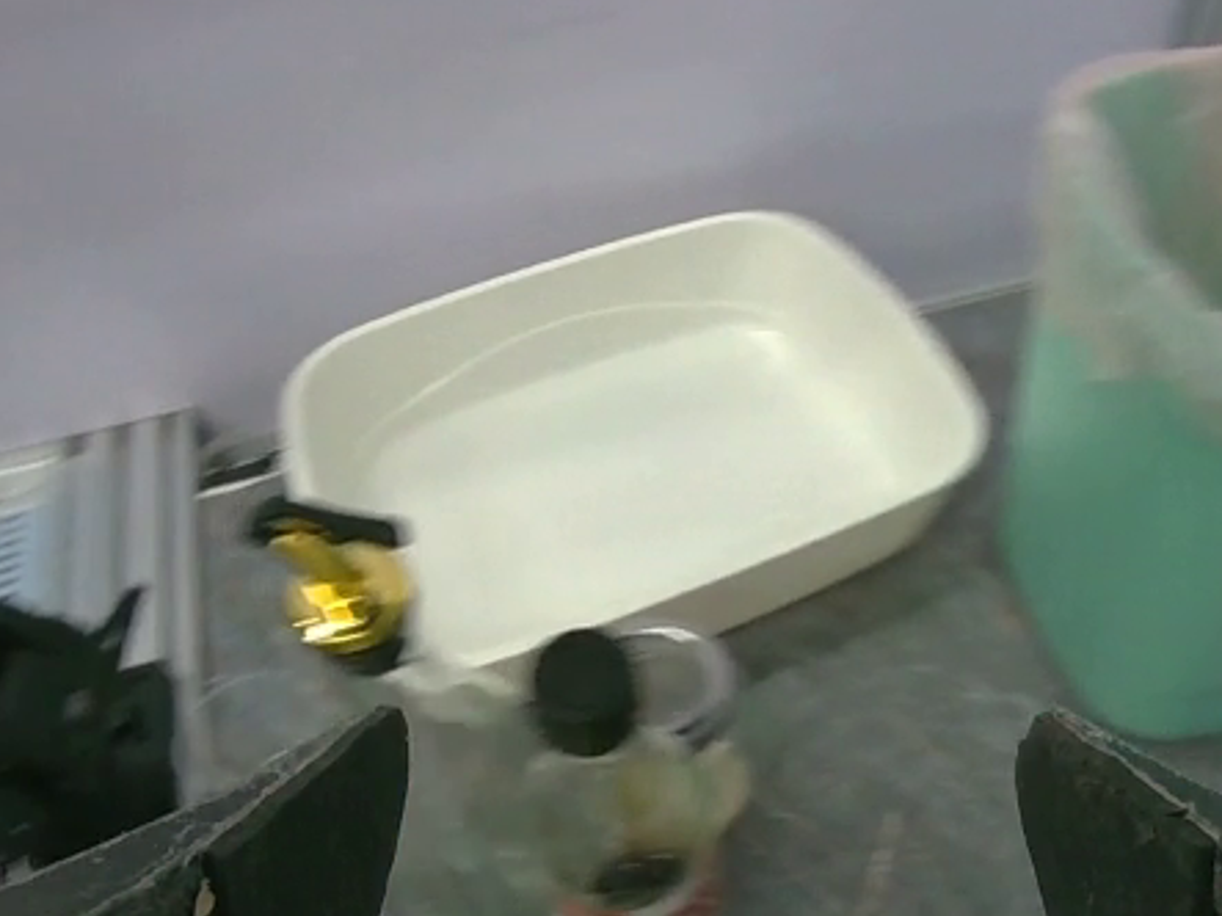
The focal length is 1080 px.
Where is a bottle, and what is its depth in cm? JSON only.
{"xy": [627, 801], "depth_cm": 33.9}
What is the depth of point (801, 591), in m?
0.602
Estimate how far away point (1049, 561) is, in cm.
54.7
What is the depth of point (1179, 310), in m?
0.361
